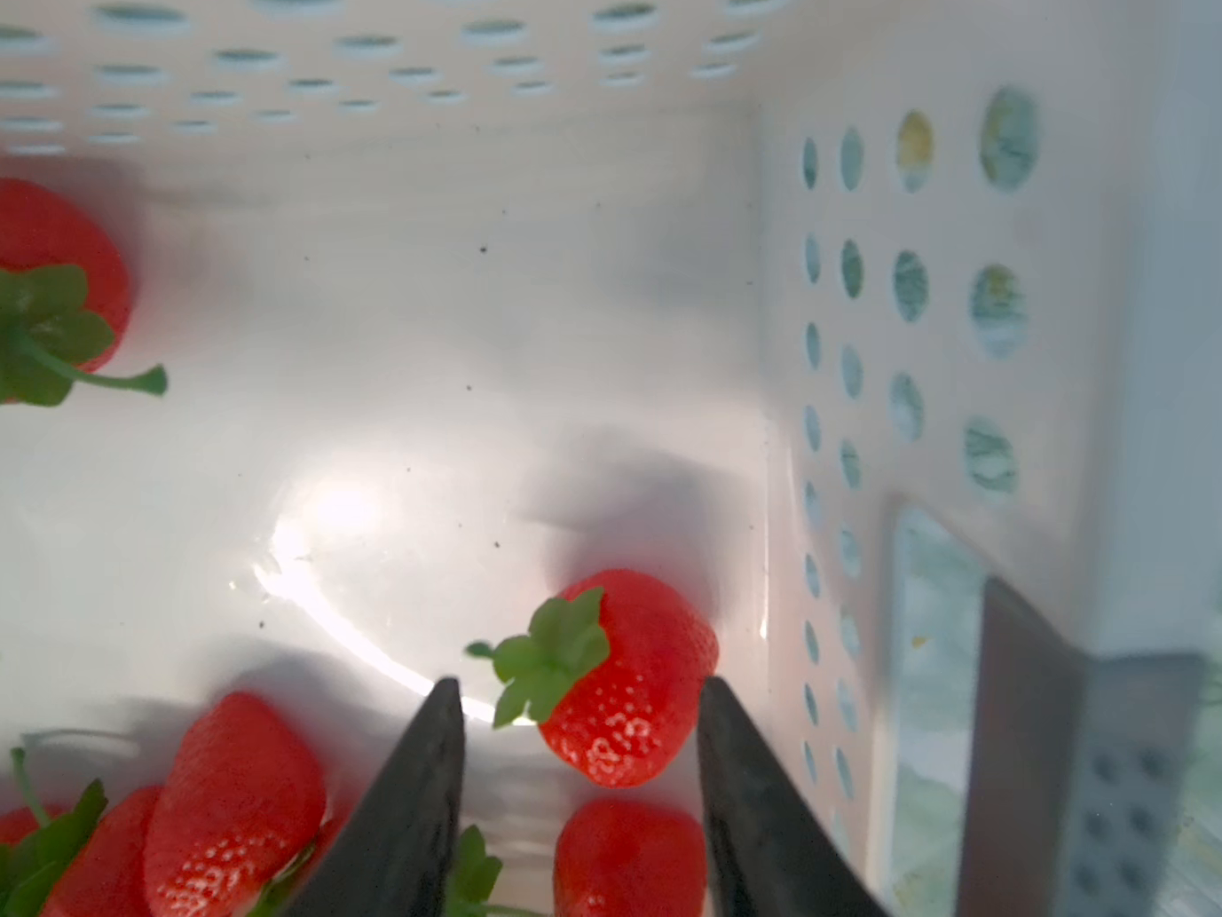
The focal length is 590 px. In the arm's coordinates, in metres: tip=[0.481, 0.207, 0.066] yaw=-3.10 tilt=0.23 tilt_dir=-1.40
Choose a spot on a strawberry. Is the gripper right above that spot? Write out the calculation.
Strawberry: pixel (604, 675)
Where the gripper would land: (562, 607)
Gap right in the image ≈ 0.009 m
Gap up in the image ≈ -0.011 m
Image right, in the arm's axes = (cos(yaw), sin(yaw)) = (cos(-3.10), sin(-3.10)) = (-0.999, -0.042)
Image up, in the arm's axes = (-sin(yaw), cos(yaw)) = (0.042, -0.999)
Move = gap right * image right + gap up * image up = 0.009 * (-0.999, -0.042) + (-0.011) * (0.042, -0.999) = (-0.009, 0.011) m
Goal = tip + move = (0.481, 0.207) + (-0.009, 0.011) = (0.472, 0.218) m
Distance to move = sqrt((-0.009)^2 + 0.011^2) = 0.014 m
Lined up (within 0.02 m)? 0.014 < 0.02, so yes
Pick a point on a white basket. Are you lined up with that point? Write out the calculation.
White basket: pixel (480, 308)
Where the gripper would land: (562, 607)
Gap right in the image ≈ -0.019 m
Gap up in the image ≈ 0.055 m
Image right, in the arm's axes = (cos(yaw), sin(yaw)) = (cos(-3.10), sin(-3.10)) = (-0.999, -0.042)
Image up, in the arm's axes = (-sin(yaw), cos(yaw)) = (0.042, -0.999)
Move = gap right * image right + gap up * image up = -0.019 * (-0.999, -0.042) + 0.055 * (0.042, -0.999) = (0.021, -0.054) m
Goal = tip + move = (0.481, 0.207) + (0.021, -0.054) = (0.502, 0.153) m
Distance to move = sqrt(0.021^2 + (-0.054)^2) = 0.058 m
Lined up (within 0.02 m)? 0.058 >= 0.02, so no
